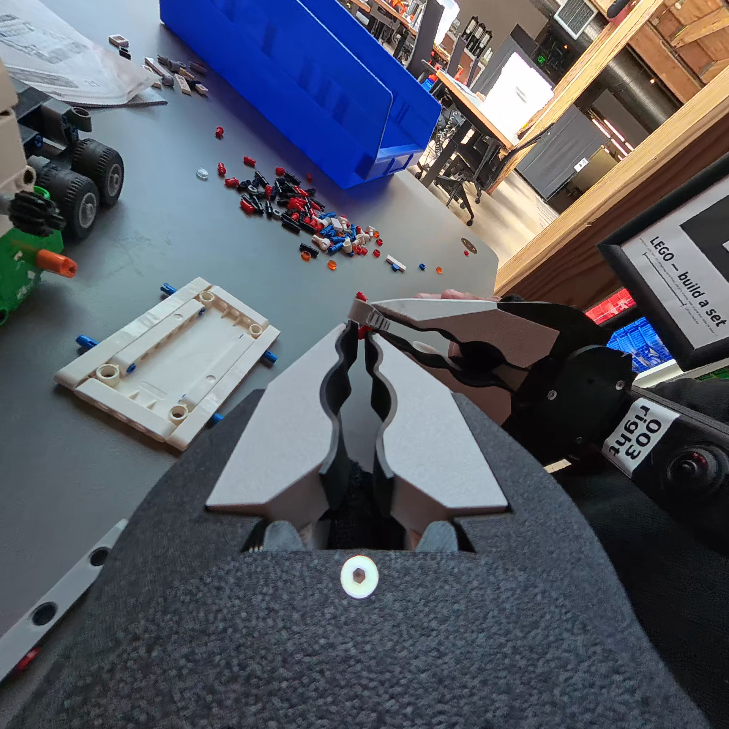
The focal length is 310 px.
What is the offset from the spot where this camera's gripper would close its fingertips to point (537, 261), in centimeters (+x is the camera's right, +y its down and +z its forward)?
(38.3, -21.5, 52.5)

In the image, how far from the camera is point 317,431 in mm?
82

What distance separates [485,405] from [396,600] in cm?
14.2

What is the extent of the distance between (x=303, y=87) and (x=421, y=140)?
21.4 centimetres

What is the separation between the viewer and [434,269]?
382 mm

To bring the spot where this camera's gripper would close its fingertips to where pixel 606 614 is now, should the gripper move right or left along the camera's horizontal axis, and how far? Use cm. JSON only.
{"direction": "right", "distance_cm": 3.9}

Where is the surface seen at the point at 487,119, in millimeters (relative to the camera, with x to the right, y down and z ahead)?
(861, -1716, 2138)

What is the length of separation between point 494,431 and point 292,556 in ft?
0.19

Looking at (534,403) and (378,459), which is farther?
(534,403)

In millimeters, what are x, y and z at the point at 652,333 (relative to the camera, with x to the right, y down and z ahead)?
(2194, -233, 2333)

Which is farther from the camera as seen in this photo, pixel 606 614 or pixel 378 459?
pixel 378 459

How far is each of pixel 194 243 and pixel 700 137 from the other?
784 mm

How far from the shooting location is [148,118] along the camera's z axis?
9.44 inches

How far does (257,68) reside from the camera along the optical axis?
0.32 meters

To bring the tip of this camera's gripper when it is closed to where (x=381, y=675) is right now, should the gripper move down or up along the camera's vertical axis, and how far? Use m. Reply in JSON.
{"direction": "down", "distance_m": 0.055}

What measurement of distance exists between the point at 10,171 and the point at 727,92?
2.798ft

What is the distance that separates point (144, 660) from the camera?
41 mm

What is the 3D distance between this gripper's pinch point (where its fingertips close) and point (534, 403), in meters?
0.11

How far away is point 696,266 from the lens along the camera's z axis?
0.43 metres

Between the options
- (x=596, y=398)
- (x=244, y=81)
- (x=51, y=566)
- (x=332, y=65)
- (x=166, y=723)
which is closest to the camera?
(x=166, y=723)

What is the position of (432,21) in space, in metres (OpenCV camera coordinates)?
(0.527, -2.669, 2.377)

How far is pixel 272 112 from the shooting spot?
0.34 m

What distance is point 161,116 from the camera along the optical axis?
24.9cm

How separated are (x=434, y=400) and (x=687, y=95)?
26.717 ft

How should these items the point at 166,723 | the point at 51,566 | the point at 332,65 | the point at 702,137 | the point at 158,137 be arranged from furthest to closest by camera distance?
1. the point at 702,137
2. the point at 332,65
3. the point at 158,137
4. the point at 51,566
5. the point at 166,723

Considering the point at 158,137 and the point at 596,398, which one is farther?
the point at 158,137

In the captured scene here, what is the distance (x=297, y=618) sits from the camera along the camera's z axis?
4.5 cm
